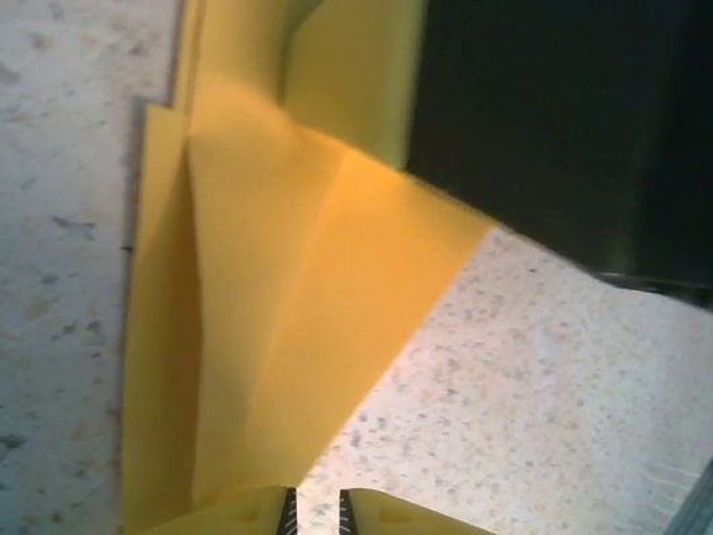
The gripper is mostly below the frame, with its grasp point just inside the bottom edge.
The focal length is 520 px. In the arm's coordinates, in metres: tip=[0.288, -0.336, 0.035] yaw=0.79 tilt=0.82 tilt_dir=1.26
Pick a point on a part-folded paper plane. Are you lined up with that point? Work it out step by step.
Part-folded paper plane: at (286, 296)
Spot straight below the gripper: (243, 471)
Offset right in the picture ≈ 0.011 m
Offset up in the picture ≈ 0.036 m
Picture right, in the arm's axes = (cos(yaw), sin(yaw)) = (cos(0.79), sin(0.79)) = (0.704, 0.710)
Picture up, in the arm's axes = (-sin(yaw), cos(yaw)) = (-0.710, 0.704)
Move = offset right · picture right + offset up · picture up = 0.011 · (0.704, 0.710) + 0.036 · (-0.710, 0.704) = (-0.018, 0.033) m
Target = tip + move = (0.288, -0.336) + (-0.018, 0.033) = (0.270, -0.303) m
Length of the move = √((-0.018)² + 0.033²) = 0.038 m
Lined up (within 0.02 m)? 0.038 ≥ 0.02, so no
